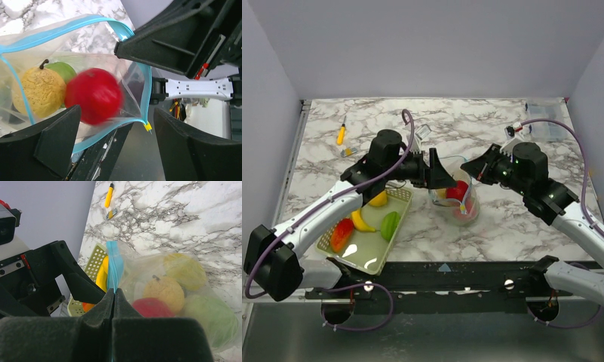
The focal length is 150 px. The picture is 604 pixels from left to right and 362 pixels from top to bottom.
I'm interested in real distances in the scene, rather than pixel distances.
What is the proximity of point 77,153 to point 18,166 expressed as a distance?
354 millimetres

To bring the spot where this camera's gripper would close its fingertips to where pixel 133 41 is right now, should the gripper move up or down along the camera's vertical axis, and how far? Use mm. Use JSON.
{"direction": "up", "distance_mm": 65}

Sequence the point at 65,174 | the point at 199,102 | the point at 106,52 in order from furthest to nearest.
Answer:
the point at 199,102
the point at 106,52
the point at 65,174

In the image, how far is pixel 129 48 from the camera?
0.14 meters

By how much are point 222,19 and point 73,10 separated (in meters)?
0.40

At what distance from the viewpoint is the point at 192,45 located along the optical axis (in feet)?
0.50

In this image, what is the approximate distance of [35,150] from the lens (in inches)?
2.95

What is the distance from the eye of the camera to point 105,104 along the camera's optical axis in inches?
7.52

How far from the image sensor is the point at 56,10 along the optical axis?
1.234 feet

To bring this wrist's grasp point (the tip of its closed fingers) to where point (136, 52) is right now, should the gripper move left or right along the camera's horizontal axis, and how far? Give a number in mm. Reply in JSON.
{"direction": "right", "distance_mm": 21}

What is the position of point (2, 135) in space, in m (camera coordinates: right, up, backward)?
(-0.218, -0.079, -0.266)

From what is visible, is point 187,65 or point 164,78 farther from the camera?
point 164,78

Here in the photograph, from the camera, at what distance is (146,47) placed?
0.462 feet

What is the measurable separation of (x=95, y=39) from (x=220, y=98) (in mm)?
422

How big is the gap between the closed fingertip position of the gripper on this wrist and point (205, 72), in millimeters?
103

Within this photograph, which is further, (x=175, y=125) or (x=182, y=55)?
(x=182, y=55)

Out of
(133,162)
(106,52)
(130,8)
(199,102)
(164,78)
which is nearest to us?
(164,78)

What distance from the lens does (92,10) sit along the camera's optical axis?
0.47m

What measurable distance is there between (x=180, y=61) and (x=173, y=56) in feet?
0.04

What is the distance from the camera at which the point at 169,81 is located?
463 millimetres

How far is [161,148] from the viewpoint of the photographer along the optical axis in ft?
0.39

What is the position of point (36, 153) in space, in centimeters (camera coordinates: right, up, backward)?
(-4.4, -3.2, -7.5)

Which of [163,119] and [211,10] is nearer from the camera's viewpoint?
[163,119]

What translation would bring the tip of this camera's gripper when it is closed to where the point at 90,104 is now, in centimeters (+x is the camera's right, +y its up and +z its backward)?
(-3.4, 0.3, -4.1)

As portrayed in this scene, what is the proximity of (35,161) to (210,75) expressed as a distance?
78.2cm

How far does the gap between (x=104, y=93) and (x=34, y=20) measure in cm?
27.9

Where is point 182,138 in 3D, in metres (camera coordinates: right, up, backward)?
(0.032, -0.024, -0.077)
